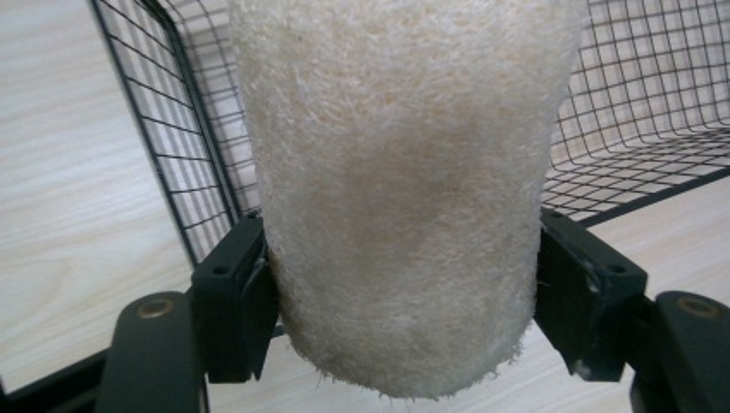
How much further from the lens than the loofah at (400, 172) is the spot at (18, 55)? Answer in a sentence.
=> That's about 5.3 inches.
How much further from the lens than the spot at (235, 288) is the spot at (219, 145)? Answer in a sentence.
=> That's about 5.2 inches.
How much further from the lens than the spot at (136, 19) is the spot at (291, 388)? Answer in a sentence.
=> That's about 1.1 inches.
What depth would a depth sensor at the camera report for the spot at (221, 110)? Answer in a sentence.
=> It's about 7.8 inches away.
